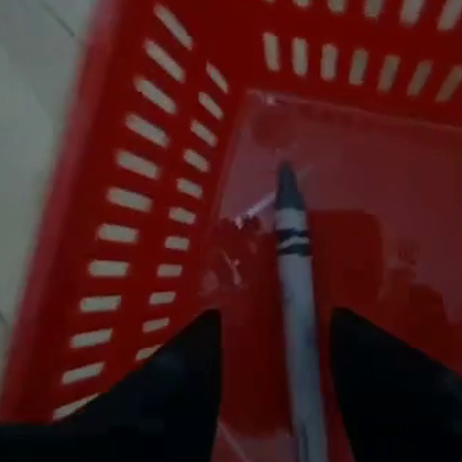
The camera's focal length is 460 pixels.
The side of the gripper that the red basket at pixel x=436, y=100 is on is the right.
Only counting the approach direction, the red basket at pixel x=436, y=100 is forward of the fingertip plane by 0.8 in.
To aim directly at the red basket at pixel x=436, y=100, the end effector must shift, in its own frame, up.
